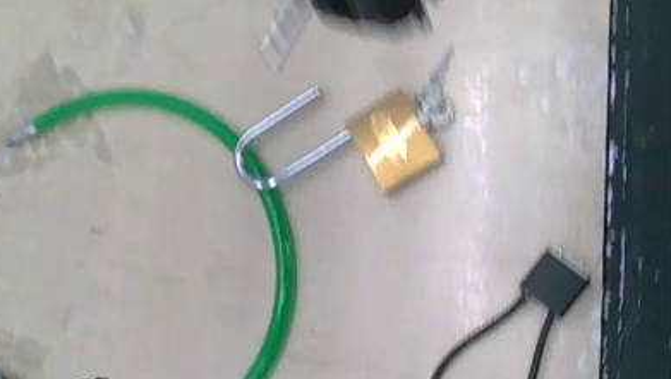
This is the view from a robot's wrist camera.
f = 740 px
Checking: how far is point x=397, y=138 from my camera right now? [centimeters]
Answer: 49.9
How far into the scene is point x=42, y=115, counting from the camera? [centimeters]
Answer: 60.2
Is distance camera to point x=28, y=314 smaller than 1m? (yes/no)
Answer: yes
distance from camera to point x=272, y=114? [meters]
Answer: 0.539
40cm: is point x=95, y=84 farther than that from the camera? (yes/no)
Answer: yes
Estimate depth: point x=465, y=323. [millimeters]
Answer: 472
